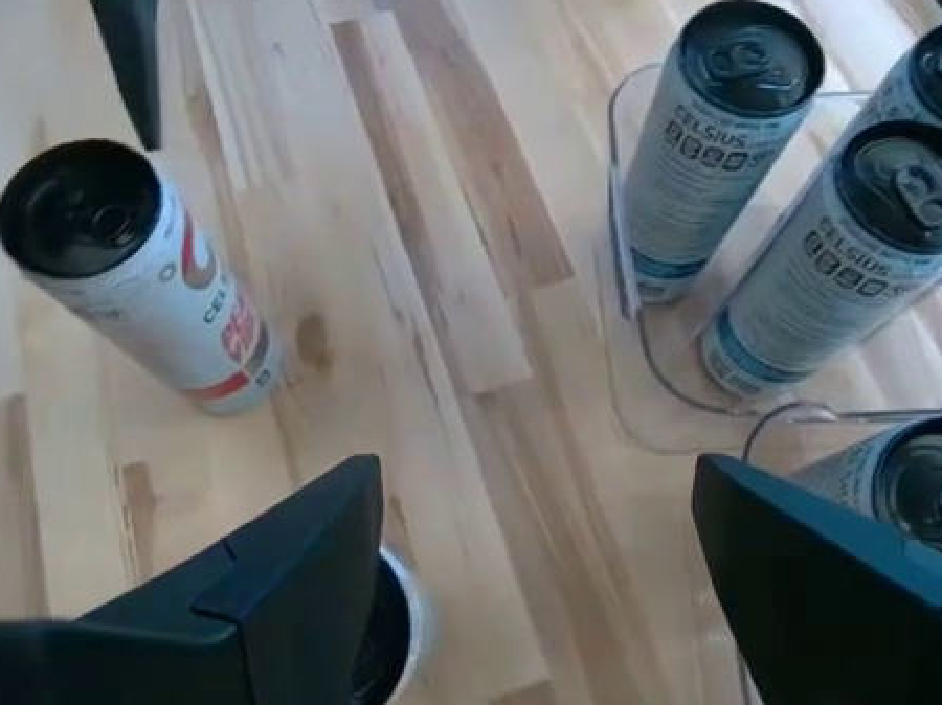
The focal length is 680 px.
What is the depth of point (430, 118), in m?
0.43
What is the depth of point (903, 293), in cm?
24.1
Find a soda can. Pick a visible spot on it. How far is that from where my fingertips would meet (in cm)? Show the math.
Where the fingertips would meet: at (551, 480), depth ≈ 10.9 cm
Soda can: at (886, 220), depth ≈ 22.3 cm
Ahead = object depth - fingertip depth = 22.3 - 10.9 = 11.4 cm
Right of the fingertips ≈ 12.2 cm
Down from the fingertips ≈ -6.6 cm
Straight-line distance = √(ahead² + right² + down²) = √(11.4² + 12.2² + (-6.6)²) = 18.0 cm
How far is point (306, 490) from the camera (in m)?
0.09
